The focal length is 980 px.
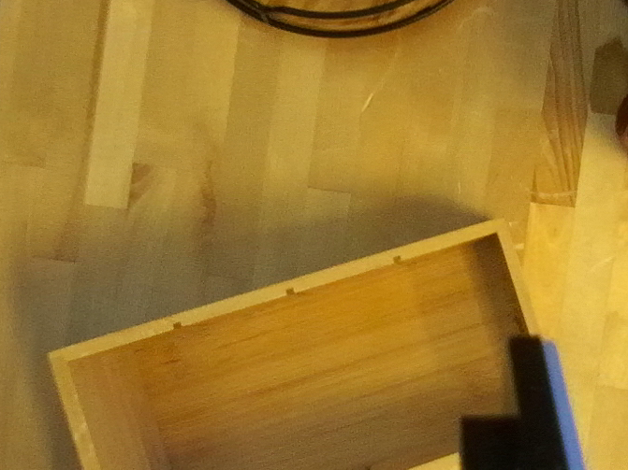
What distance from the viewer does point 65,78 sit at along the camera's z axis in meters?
0.658

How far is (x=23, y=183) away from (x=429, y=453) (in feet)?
1.024

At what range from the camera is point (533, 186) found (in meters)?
0.608

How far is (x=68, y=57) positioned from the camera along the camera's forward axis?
658 mm

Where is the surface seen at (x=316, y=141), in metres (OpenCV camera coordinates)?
(0.003, -0.059, 0.631)

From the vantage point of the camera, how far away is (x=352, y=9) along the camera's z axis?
60.9 centimetres

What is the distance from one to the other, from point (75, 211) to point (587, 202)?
0.325 metres

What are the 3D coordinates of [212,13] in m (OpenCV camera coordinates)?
(-0.062, -0.140, 0.646)

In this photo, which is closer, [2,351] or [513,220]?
[513,220]

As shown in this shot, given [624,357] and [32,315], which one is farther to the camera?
[32,315]

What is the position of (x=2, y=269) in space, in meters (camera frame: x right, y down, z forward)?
(-0.197, 0.023, 0.656)

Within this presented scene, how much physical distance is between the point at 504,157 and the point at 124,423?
0.279 m

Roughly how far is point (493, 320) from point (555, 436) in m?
0.490

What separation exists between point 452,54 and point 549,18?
0.065 m

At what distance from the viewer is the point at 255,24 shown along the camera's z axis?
25.23 inches

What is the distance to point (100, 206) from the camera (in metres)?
0.649

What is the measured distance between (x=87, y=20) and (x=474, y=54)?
0.248 m

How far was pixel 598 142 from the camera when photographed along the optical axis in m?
0.604

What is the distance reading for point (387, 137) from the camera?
24.57 inches

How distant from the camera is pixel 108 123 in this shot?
0.652 meters

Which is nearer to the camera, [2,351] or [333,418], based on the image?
[333,418]
